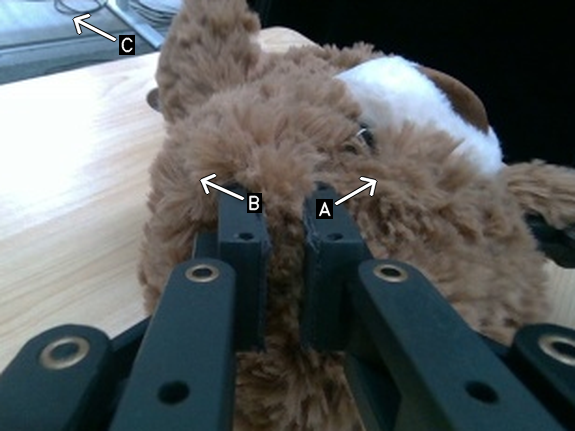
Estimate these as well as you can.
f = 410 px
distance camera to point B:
107 millimetres.
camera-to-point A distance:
117 millimetres.
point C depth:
1703 millimetres.
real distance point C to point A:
2044 millimetres.
